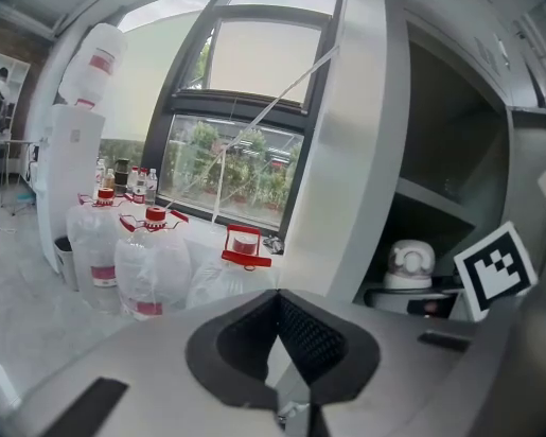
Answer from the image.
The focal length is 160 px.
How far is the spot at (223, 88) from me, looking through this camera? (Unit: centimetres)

77.9 centimetres

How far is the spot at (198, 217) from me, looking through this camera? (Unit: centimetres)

87.1 centimetres

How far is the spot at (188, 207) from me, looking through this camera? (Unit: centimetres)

86.5 centimetres

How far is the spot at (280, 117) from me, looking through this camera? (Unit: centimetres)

75.6 centimetres

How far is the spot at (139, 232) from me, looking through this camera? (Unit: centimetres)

37.5 centimetres

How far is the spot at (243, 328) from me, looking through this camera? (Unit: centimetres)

7.2 centimetres

